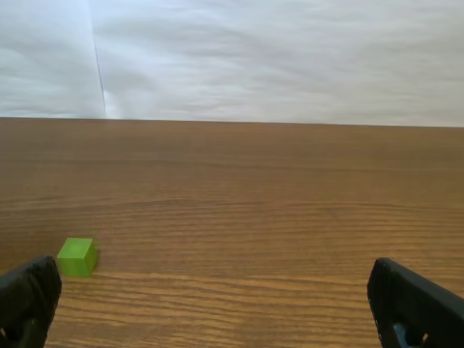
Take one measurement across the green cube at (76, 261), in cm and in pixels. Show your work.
Physical size ≈ 3.8 cm
Endpoints: (76, 238), (76, 276)
Size in the image = 276 − 238 = 38 px
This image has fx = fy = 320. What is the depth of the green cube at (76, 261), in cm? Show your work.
Depth = focal length × physical size / size in the image = 320 × 3.8 / 38 = 32.0 cm
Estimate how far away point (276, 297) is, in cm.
29.6
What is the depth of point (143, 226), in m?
0.38
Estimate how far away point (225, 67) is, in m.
0.59
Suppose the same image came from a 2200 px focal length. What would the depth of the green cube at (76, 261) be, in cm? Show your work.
Depth = focal length × physical size / size in the image = 2200 × 3.8 / 38 = 220.0 cm
